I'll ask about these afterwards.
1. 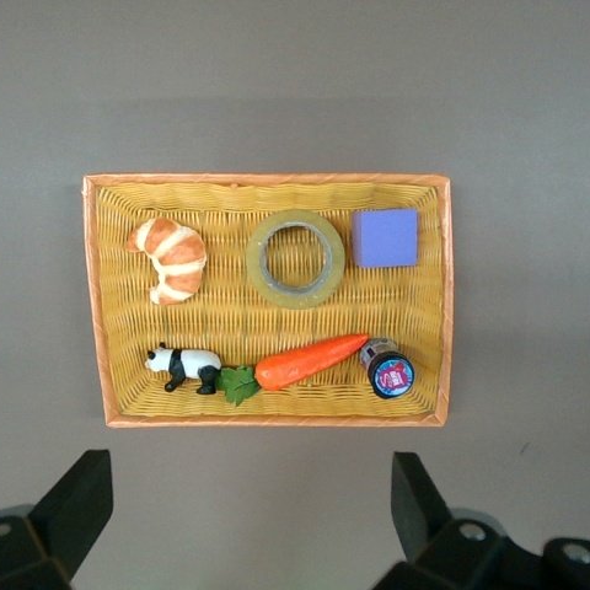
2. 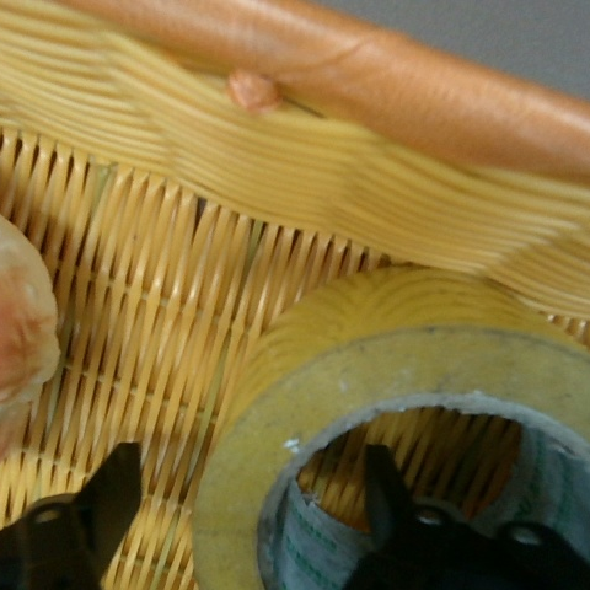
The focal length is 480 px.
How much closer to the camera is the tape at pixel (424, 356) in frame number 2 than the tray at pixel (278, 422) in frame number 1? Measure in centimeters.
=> 45.4 cm.
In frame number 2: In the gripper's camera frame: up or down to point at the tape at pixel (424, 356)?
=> Up.
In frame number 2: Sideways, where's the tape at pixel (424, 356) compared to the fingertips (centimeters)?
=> Right by 3.8 cm.
